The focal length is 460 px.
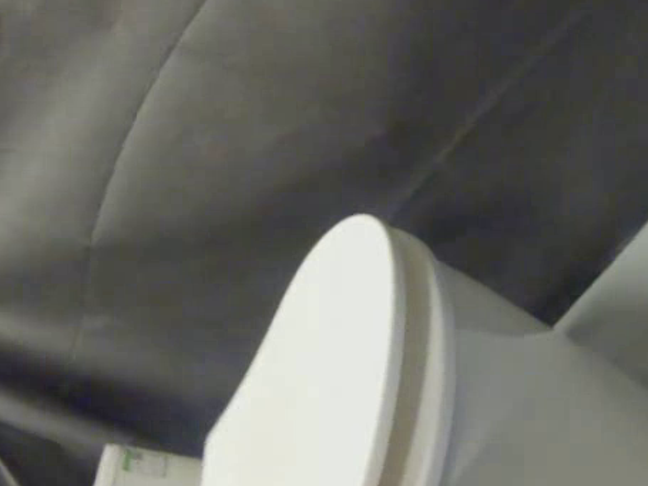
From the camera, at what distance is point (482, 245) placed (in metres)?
0.457

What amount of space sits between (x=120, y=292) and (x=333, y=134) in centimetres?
32.7

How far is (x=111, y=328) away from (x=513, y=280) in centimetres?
50.3

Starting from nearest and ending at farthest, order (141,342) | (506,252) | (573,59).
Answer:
(573,59)
(506,252)
(141,342)

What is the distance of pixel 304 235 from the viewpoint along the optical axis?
475mm

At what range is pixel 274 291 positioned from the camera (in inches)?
20.08

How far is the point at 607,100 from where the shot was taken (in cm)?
36.9

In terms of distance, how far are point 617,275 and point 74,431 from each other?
0.798 m

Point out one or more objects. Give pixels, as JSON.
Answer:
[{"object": "seat", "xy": [423, 396]}, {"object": "rounded bowl", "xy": [568, 462]}]

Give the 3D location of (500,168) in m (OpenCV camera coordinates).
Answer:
(0.163, -0.088, 0.418)

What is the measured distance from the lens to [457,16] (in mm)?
354

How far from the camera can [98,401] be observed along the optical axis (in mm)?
621

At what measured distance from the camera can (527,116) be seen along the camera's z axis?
39.0 centimetres

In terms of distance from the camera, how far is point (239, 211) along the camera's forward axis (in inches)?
18.38

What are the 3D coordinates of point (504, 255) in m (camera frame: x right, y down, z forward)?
(0.188, 0.011, 0.459)

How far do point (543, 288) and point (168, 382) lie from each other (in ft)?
1.662

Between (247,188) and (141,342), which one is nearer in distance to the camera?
(247,188)

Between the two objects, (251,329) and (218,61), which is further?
(251,329)
